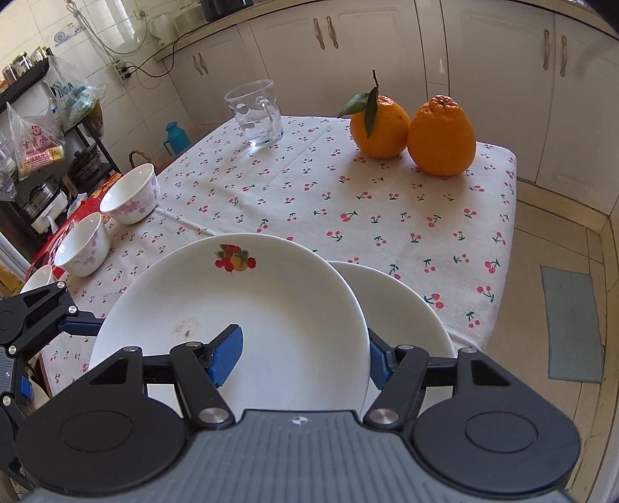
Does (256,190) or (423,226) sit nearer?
(423,226)

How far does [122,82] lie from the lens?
1245 millimetres

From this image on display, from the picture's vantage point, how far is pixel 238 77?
1250 mm

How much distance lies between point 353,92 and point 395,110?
0.904m

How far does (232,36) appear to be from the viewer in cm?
103.2

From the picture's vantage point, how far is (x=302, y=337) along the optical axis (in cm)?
14.9

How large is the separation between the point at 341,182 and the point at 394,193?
6.6cm

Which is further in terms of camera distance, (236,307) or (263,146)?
(263,146)

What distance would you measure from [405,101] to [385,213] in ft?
2.977

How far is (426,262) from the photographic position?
0.230m

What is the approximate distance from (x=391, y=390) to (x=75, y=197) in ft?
5.172

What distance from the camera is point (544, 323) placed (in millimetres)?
603

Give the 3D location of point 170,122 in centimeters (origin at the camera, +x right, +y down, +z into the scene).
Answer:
(-79.5, -88.1, 149.2)

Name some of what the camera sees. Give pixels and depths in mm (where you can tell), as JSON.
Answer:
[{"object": "glass mug", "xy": [257, 112]}, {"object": "table", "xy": [387, 217], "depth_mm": 275}, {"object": "mat", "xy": [573, 321]}]

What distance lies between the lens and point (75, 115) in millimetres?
857

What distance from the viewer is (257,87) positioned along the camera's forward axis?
39.8 centimetres

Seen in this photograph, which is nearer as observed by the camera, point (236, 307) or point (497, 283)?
point (236, 307)

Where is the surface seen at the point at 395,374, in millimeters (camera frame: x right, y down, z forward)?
(27, 31, 75)
